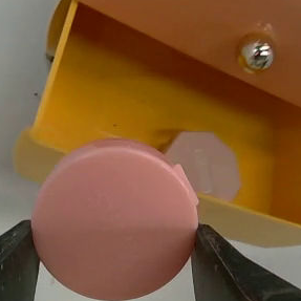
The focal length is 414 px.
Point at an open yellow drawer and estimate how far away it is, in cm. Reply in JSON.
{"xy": [149, 108], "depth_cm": 33.8}
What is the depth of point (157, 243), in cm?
13.9
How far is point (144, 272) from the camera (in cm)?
14.3
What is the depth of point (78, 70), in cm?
32.1
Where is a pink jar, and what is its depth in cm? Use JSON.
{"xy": [113, 215], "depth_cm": 13.6}
